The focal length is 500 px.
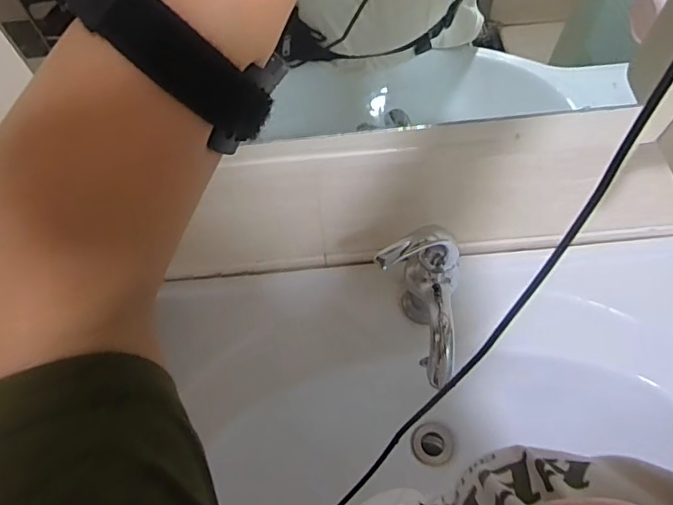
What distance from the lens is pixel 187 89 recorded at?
167 mm

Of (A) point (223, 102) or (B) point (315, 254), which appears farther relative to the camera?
(B) point (315, 254)

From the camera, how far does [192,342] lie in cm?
64.0

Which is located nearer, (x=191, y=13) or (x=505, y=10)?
(x=191, y=13)

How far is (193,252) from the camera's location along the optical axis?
632 mm

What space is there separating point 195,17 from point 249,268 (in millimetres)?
533

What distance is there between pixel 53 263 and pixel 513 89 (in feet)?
2.904

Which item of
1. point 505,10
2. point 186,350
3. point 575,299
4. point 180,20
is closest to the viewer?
point 180,20

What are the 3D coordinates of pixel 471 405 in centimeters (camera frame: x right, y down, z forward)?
(20.4, 23.2, 76.4)

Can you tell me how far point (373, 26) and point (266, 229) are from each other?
337 mm

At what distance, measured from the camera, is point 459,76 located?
0.922 meters

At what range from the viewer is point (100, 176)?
0.170 m

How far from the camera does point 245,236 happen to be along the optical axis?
649 millimetres

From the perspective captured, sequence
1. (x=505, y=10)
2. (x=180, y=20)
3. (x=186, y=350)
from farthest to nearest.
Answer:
(x=505, y=10) → (x=186, y=350) → (x=180, y=20)

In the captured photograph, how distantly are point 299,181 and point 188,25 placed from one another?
0.395 metres

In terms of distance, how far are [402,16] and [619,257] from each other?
1.476 feet

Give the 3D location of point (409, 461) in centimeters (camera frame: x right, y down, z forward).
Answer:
(10.7, 30.9, 74.6)

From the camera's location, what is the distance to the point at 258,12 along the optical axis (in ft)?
0.571

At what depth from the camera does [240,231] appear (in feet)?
2.102

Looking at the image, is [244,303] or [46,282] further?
[244,303]

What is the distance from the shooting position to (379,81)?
915mm

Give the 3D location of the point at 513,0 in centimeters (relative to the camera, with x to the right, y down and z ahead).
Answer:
(75.2, -107.1, 214.3)

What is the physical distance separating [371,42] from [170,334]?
52.8 centimetres
